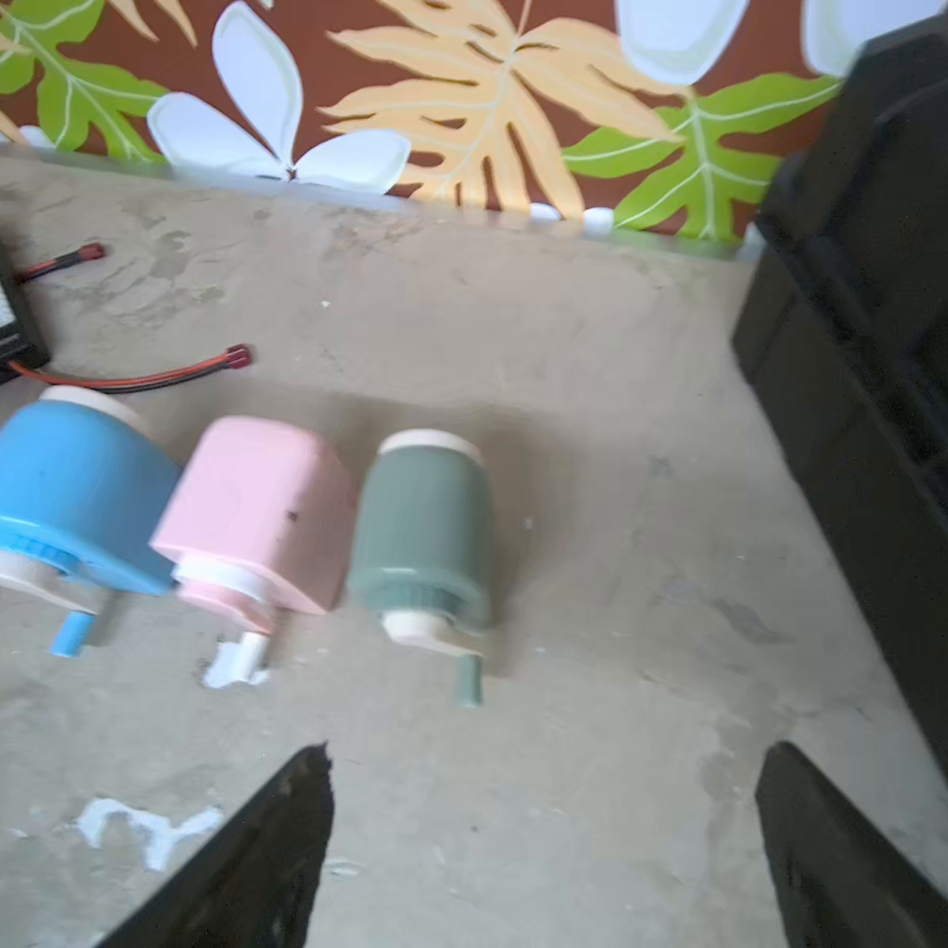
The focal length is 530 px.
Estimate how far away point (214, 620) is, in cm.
27.4
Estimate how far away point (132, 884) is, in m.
0.223
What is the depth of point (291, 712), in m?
0.255
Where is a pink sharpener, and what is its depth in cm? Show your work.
Position in the image: (257, 524)
Endpoints: (192, 455), (326, 612)
Apparent size = sqrt((326 - 192)^2 + (612 - 455)^2) = 206 px
Actual size: about 8.9 cm
Depth = focal length * actual size / apparent size = 530 * 8.9 / 206 = 22.9 cm
